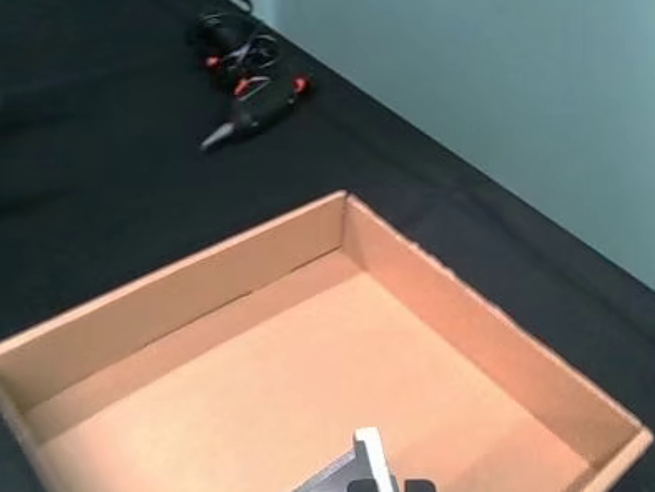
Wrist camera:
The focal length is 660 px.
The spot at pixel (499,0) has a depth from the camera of 0.727 meters.
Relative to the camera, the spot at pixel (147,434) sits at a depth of 0.290 meters.
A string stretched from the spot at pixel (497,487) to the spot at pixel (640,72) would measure 0.490 meters.
